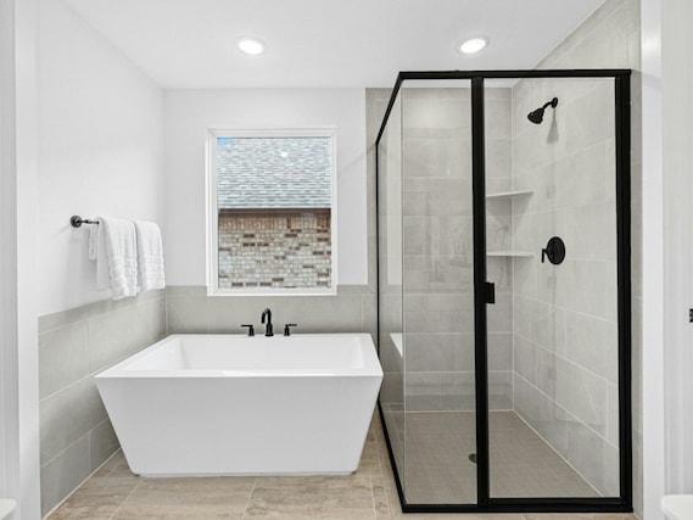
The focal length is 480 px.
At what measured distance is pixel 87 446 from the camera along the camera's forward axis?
2.61 m

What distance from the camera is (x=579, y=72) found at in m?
2.09

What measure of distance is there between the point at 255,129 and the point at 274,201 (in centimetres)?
56

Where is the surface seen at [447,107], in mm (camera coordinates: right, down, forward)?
(454, -682, 2131)

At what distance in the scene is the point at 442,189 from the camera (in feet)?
7.08

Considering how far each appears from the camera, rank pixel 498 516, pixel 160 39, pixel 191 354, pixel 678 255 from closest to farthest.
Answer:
pixel 678 255
pixel 498 516
pixel 160 39
pixel 191 354

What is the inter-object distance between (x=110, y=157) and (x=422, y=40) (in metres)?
1.94

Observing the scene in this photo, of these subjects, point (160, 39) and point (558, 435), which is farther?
point (160, 39)

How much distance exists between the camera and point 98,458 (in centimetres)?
273

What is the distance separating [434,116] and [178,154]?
7.18 ft

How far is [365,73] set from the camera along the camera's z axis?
10.7 feet

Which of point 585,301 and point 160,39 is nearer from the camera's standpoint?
point 585,301

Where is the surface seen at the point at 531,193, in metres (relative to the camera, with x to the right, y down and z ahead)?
(0.82, -0.30, 2.10)

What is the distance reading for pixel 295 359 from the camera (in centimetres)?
337

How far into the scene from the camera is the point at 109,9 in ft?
8.05

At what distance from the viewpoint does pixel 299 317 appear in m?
3.58

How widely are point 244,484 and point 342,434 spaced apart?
0.58 metres

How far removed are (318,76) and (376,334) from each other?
1.88 m

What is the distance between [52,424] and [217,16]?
2177 millimetres

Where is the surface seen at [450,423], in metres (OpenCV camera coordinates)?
(0.48, 0.76, 2.21)

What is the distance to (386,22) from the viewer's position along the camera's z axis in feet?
8.39

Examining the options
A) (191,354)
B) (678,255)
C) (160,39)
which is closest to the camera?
(678,255)

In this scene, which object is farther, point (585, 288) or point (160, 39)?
point (160, 39)
